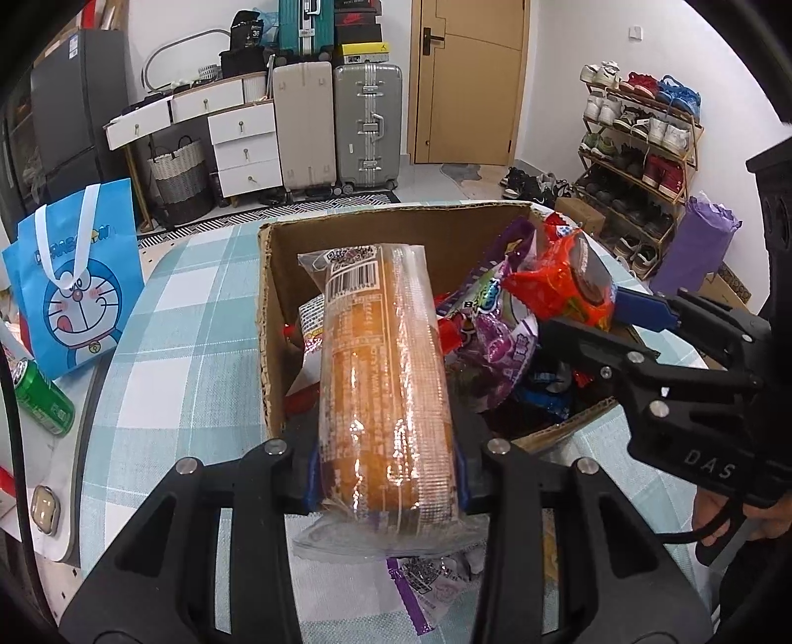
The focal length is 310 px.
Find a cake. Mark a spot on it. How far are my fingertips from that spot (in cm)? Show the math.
Where the fingertips would meet: at (386, 389), depth ≈ 13.1 cm
Cake: at (384, 377), depth ≈ 8.2 cm
Ahead = object depth - fingertip depth = 8.2 - 13.1 = -4.9 cm
Right of the fingertips ≈ -0.1 cm
Down from the fingertips ≈ -1.6 cm
Straight-line distance = sqrt(ahead^2 + right^2 + down^2) = sqrt((-4.9)^2 + (-0.1)^2 + (-1.6)^2) = 5.2 cm
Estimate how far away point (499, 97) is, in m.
1.880
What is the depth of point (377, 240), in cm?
21.0
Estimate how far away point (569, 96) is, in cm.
148.7
